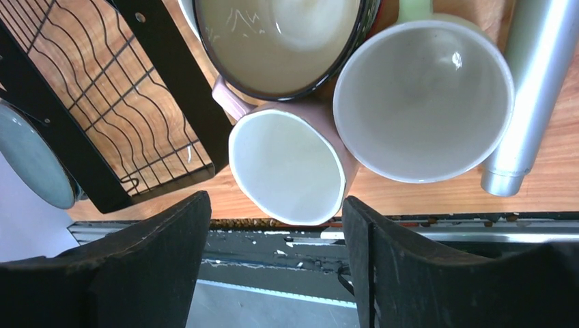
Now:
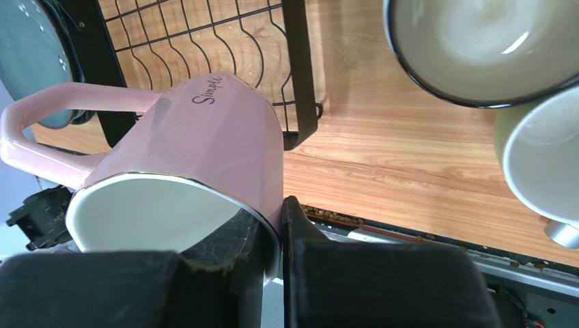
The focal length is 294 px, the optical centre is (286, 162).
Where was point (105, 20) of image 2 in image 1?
[68, 109]
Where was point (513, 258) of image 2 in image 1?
[482, 218]
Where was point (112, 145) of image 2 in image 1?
[105, 212]
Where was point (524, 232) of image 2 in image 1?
[472, 189]
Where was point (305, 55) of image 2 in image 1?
[200, 88]
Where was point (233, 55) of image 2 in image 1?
[159, 106]
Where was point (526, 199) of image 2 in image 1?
[380, 170]
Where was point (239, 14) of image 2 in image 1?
[146, 71]
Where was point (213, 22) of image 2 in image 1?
[133, 84]
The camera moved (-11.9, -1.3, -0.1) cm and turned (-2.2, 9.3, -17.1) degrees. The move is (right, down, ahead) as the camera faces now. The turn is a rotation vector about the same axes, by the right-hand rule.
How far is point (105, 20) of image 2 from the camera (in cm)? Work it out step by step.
In image 1: (68, 109)
Lens distortion: small
Without the rotation = (68, 109) rotated by (2.2, -9.3, 17.1) degrees = (13, 9)
Disparity in x = 13 - 105 = -92 px
Pixels from centre = 13 - 286 = -273 px
Depth = (focal length * move right - pixels from centre * move ahead) / disparity = (294 * (-11.9) - (-273) * (-0.1)) / (-92) = (-3498.6 - 27.3) / (-92) = -3525.9 / (-92) = 38.3 cm
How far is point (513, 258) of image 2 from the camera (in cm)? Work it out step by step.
In image 1: (482, 218)
Lens distortion: small
Without the rotation = (482, 218) rotated by (2.2, -9.3, 17.1) degrees = (398, 246)
Disparity in x = 398 - 513 = -115 px
Pixels from centre = 398 - 286 = 112 px
Depth = (focal length * move right - pixels from centre * move ahead) / disparity = (294 * (-11.9) - 112 * (-0.1)) / (-115) = (-3498.6 - (-11.2)) / (-115) = -3487.4 / (-115) = 30.3 cm
